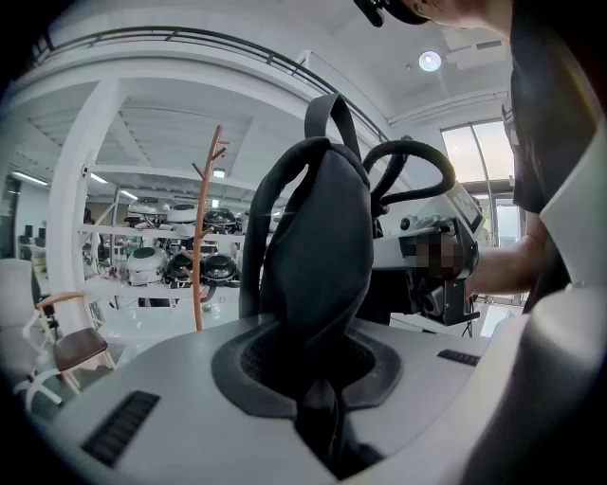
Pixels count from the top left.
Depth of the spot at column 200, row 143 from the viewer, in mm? 1864 mm
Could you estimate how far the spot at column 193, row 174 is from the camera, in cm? 86.7 cm
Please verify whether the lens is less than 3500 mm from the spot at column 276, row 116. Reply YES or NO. YES
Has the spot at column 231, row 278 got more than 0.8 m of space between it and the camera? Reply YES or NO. YES
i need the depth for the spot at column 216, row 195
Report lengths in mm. 1490 mm
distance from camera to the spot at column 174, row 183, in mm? 942 mm
